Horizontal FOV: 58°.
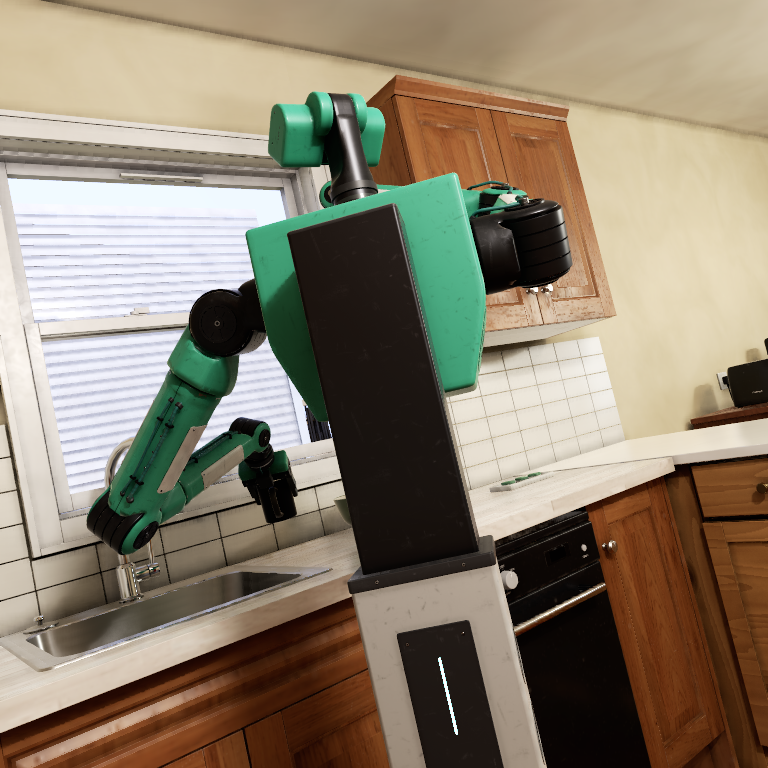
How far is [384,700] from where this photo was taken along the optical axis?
0.82 metres

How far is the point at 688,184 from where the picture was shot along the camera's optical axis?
3.61 m

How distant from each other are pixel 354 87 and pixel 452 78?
50.8 cm

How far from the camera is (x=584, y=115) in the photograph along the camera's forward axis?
3.17 metres

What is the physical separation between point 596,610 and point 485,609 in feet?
3.30

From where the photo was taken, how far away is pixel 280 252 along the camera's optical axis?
1001mm

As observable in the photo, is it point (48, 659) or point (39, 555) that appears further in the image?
point (39, 555)

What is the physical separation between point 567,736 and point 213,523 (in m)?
0.98

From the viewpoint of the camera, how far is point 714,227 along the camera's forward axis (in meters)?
3.69

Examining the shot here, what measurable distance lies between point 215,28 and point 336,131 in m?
1.27

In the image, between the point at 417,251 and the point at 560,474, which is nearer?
the point at 417,251

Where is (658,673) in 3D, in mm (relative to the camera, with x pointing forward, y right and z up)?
(1792, 710, -749)

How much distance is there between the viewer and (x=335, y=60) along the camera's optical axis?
234.7 centimetres

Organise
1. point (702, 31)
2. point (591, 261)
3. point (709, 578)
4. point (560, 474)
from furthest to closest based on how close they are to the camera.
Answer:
point (702, 31) → point (591, 261) → point (560, 474) → point (709, 578)

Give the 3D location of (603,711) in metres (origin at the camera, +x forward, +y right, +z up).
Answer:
(1.628, 0.516, -0.770)

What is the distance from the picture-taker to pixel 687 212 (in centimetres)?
354.9

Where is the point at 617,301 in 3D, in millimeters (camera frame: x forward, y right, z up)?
(3029, 1021, 361)

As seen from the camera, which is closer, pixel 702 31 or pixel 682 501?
pixel 682 501

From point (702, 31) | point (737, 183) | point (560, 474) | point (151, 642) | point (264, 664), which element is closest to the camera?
point (151, 642)

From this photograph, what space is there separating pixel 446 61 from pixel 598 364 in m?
1.32

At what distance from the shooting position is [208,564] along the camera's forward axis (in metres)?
1.75

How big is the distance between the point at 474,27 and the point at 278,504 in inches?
69.65

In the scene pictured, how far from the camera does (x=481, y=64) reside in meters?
2.63
